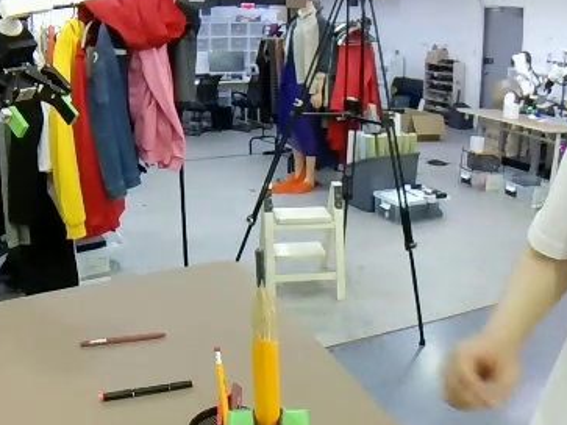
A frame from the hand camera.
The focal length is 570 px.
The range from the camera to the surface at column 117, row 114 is 2.0 m.
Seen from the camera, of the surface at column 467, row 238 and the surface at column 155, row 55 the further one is the surface at column 467, row 238.
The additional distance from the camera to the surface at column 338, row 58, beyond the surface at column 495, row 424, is 2.5 m.
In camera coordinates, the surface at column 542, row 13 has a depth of 6.0 m.
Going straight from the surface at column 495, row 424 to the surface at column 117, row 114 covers 1.9 m.
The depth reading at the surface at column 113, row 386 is 0.8 m.
